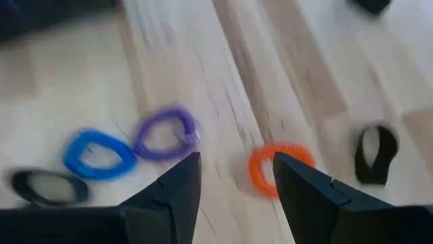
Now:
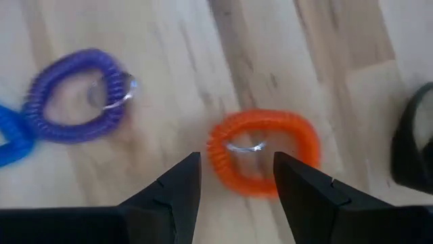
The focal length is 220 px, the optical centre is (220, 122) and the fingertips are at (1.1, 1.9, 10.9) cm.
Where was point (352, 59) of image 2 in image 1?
[325, 111]
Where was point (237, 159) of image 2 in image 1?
[264, 174]
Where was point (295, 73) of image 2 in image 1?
[294, 119]
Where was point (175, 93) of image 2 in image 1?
[225, 134]
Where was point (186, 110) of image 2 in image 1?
[232, 144]
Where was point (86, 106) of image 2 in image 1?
[170, 140]
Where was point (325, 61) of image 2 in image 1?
[310, 112]
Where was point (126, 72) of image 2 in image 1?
[195, 119]
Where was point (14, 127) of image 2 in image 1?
[125, 152]
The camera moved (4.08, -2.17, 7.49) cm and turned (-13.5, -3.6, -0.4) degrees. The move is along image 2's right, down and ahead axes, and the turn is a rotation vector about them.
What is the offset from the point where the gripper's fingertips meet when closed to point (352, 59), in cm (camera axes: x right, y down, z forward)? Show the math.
Same point in image 1: (325, 111)
Lens distortion: small
Corrected for the turn = (325, 111) rotated by (13.5, 3.6, 0.4) degrees = (348, 57)
Shift in x = 348 - 352 = -4 px, too small to triangulate
Estimated depth: about 11.8 cm
Right of the camera = (x - centre x) * depth / focal length = (352 - 220) * 11.8 / 220 = 7.1 cm
Down from the camera = (y - centre y) * depth / focal length = (59 - 122) * 11.8 / 220 = -3.4 cm
Offset = (right, down, depth) - fingertips = (7.1, -3.4, 11.8) - (1.1, 1.9, 10.9) = (6.0, -5.3, 0.9) cm
Between the fingers? no
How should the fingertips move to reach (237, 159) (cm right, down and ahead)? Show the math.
Same point in image 1: (264, 174)
Lens distortion: small
Corrected for the turn = (264, 174) rotated by (13.5, 3.6, 0.4) degrees = (277, 122)
Shift in x = 277 - 237 = 40 px
Pixels from centre = 277 - 220 = 57 px
Depth = (focal length * move right - pixels from centre * move ahead) / shift = (220 * 4.08 - 57 * 7.49) / 40 = (897.6 - 426.93) / 40 = 470.67 / 40 = 11.8 cm
Right of the camera = (x - centre x) * depth / focal length = (237 - 220) * 11.8 / 220 = 0.9 cm
Down from the camera = (y - centre y) * depth / focal length = (159 - 122) * 11.8 / 220 = 2.0 cm
Offset = (right, down, depth) - fingertips = (0.9, 2.0, 11.8) - (1.1, 1.9, 10.9) = (-0.2, 0.1, 0.9) cm
Between the fingers? maybe
